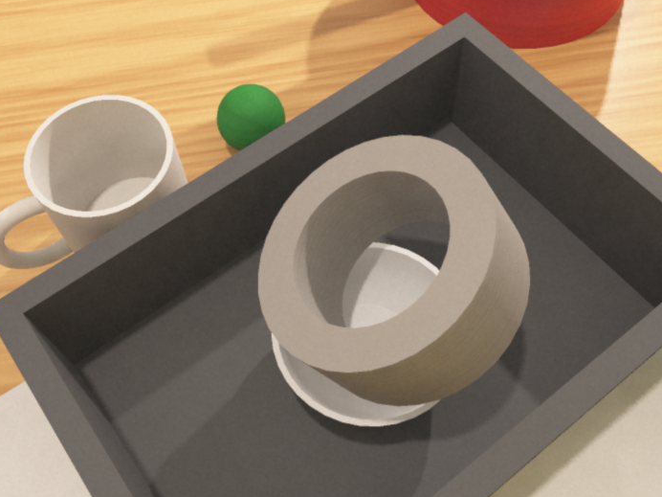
### Depth check: which is nearer the camera, the surface at (638, 55) or the mug near (89, 175)?
The mug near (89, 175)

### Depth of the surface at (489, 96) from the viewer? A rough figure will do. Say it as you would aloud.
Four hundred fourteen millimetres

### Say the depth of the surface at (622, 12). A rough figure will do. Say it as you would aloud.
Five hundred twelve millimetres

### What distance separates the ball near (249, 115) from the camera? A rough figure will do. Say it as you would aloud.
Four hundred twenty-two millimetres

### For the log: distance between the ball near (249, 115) and the surface at (151, 476)? A rough figure will do. Say it as you would aloud.
Two hundred eight millimetres

### From this vantage point, how far off is the surface at (494, 13)? A rough figure will do. Say it as you would aloud.
Four hundred seventy-four millimetres

### Need to know the nearer one: the surface at (606, 15) or the surface at (78, 463).
The surface at (78, 463)

